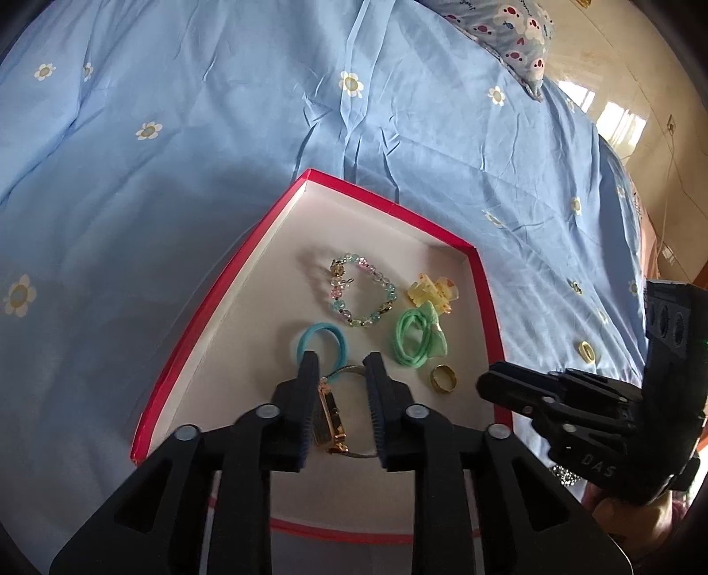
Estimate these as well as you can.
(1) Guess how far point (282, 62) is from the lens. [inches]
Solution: The camera is 12.0 in from point (282, 62).
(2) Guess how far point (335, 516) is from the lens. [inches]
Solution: 4.1 in from the camera.
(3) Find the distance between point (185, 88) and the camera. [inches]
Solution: Roughly 11.6 in from the viewpoint.
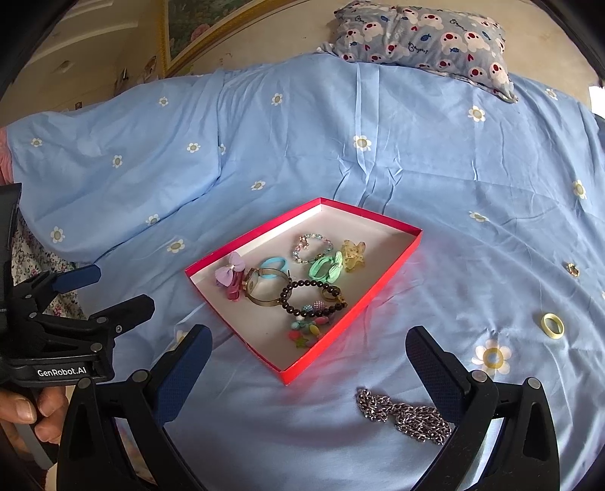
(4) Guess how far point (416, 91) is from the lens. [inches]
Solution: The camera is 16.9 in from point (416, 91).
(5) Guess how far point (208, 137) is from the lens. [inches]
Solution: 29.4 in from the camera.
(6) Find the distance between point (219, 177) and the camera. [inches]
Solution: Roughly 30.8 in from the viewpoint.
